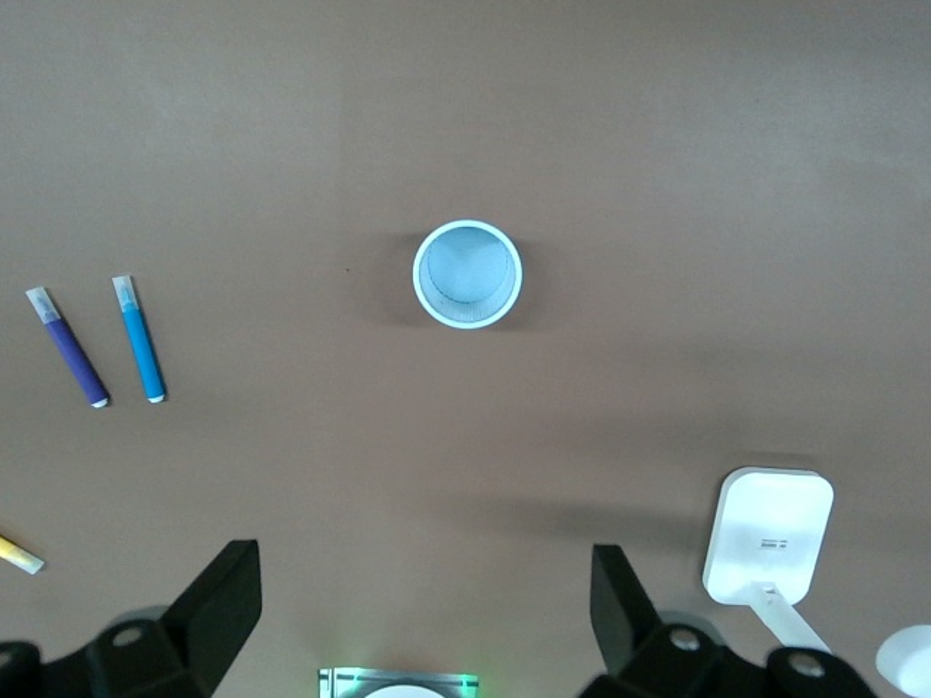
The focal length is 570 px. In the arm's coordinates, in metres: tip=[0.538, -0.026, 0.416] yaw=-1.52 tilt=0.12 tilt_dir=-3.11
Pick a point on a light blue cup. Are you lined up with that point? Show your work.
Light blue cup: pixel (467, 262)
Going straight down, the gripper lands at: (454, 315)
Error right in the picture ≈ 0.014 m
Error up in the picture ≈ 0.053 m
Picture right, in the arm's axes = (cos(yaw), sin(yaw)) = (cos(-1.52), sin(-1.52)) = (0.051, -0.999)
Picture up, in the arm's axes = (-sin(yaw), cos(yaw)) = (0.999, 0.051)
Move = error right × picture right + error up × picture up = 0.014 × (0.051, -0.999) + 0.053 × (0.999, 0.051) = (0.054, -0.011) m
New position = tip + move = (0.538, -0.026) + (0.054, -0.011) = (0.592, -0.037) m
Distance to move = √(0.054² + (-0.011)²) = 0.055 m
Lined up (within 0.02 m)? 0.055 ≥ 0.02, so no
